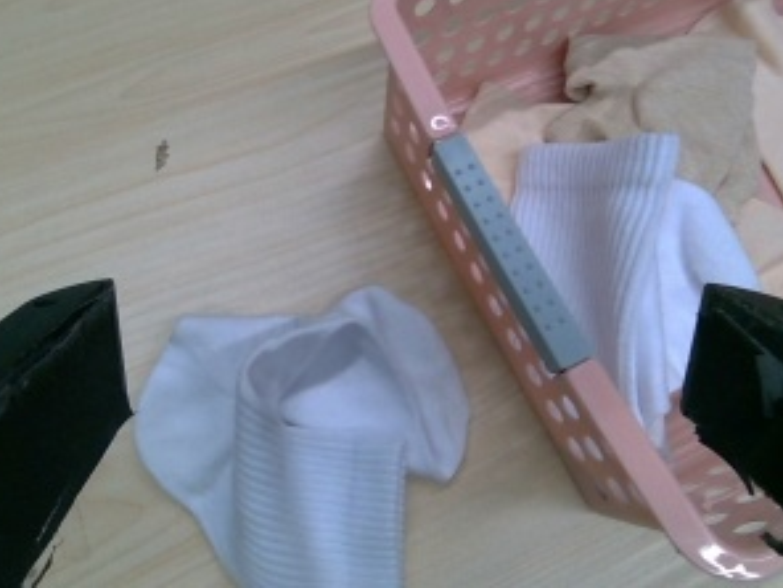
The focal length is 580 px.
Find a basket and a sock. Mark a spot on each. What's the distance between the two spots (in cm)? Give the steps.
Basket: pixel (477, 14), depth ≈ 23.5 cm
Sock: pixel (302, 409), depth ≈ 23.4 cm
Offset across the image ≈ 17.7 cm
Depth offset = 23.5 − 23.4 = 0.1 cm
Straight-line distance = √(offset across the image² + depth offset²) = √(17.7² + 0.1²) = 17.7 cm
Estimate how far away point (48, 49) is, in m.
0.289
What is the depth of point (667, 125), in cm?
25.1
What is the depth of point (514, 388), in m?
0.241
